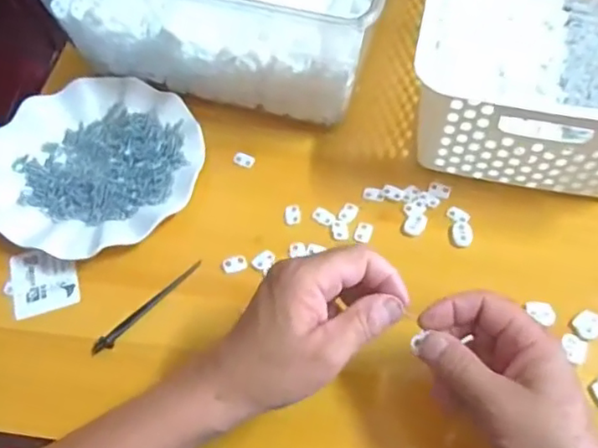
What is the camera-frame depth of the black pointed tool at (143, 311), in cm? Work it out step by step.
Edge pixels: (91, 352), (199, 266)
Physical span across the line of sight ~ 10.6 cm
Span in the image = sqrt((199 - 91)**2 + (352 - 266)**2) = 138 px
Focal length ~ 600 px
Distance from the camera = focal length * physical span / span in the image = 600 * 10.6 / 138 = 46.1 cm
